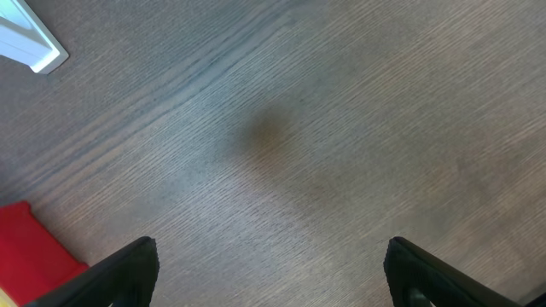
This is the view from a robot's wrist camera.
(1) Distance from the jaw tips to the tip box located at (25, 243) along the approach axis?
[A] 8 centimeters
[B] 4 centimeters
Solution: [A]
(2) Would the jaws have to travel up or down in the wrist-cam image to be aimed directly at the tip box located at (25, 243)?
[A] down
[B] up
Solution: [A]
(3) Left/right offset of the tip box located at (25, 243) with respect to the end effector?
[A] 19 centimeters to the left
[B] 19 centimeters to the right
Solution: [A]
